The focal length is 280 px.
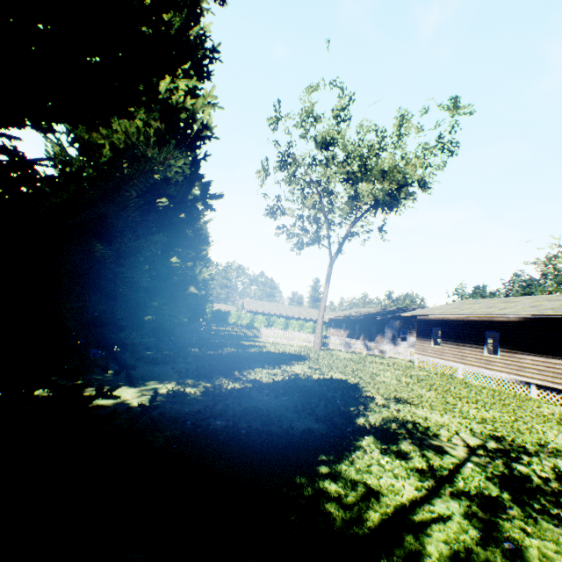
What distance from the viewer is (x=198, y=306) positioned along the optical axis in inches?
921

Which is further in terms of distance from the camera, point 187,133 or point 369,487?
point 187,133

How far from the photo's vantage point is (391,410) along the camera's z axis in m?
8.48

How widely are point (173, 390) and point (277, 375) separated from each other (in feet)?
16.4

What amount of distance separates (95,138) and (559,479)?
506 inches

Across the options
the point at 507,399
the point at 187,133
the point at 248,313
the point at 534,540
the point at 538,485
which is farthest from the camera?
the point at 248,313

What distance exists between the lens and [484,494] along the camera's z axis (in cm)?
446

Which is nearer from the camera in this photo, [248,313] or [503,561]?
[503,561]

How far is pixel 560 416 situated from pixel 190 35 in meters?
19.3

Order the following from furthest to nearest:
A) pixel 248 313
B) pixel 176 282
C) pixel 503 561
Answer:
pixel 248 313 → pixel 176 282 → pixel 503 561

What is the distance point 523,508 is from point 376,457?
82.5 inches

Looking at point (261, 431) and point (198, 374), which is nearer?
point (261, 431)

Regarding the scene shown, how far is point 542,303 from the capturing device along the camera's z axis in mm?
17203

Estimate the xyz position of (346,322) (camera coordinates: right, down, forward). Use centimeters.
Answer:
(1055, 673, 4531)

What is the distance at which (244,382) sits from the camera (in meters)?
9.35

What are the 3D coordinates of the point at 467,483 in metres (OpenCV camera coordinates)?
(3.11, 3.37, 4.68)

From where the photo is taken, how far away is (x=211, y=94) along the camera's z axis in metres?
8.80

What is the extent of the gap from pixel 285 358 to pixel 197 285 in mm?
9394

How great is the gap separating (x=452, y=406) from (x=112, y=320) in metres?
12.0

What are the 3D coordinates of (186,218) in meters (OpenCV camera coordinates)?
(-0.96, -0.64, 2.87)

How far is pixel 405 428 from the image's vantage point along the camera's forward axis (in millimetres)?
7180

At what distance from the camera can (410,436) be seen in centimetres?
657

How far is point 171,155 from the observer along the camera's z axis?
3.72 ft
